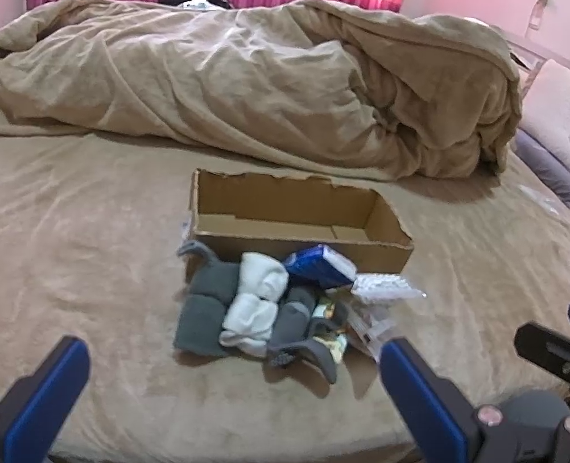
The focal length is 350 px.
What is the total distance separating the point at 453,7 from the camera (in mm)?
2131

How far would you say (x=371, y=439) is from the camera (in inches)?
11.97

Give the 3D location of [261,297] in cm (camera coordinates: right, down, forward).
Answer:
(-2.1, 6.2, 32.2)

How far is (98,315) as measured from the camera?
0.304 meters

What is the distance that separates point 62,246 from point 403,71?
23.92 inches

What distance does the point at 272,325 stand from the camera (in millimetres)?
317

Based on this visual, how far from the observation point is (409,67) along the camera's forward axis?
0.547 meters

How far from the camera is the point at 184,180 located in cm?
51.3

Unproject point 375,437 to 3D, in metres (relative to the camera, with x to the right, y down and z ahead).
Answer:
(0.100, 0.207, 0.305)

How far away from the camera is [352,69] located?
0.567m

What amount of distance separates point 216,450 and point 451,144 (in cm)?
68.9

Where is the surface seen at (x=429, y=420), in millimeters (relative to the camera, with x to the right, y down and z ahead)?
(42, 51, 81)

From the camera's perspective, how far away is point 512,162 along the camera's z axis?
44.26 inches

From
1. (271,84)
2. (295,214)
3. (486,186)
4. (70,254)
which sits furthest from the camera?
(486,186)

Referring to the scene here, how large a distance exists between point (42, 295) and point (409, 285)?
390mm

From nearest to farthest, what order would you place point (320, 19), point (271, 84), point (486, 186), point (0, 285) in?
point (0, 285)
point (271, 84)
point (320, 19)
point (486, 186)

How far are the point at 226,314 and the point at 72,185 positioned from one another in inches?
12.65

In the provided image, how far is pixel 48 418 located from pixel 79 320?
0.870 feet

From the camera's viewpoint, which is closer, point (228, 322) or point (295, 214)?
point (228, 322)

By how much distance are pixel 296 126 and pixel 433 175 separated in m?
0.371

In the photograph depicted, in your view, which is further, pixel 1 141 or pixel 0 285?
pixel 1 141

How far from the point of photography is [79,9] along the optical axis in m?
0.604

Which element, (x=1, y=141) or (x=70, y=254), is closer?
(x=70, y=254)
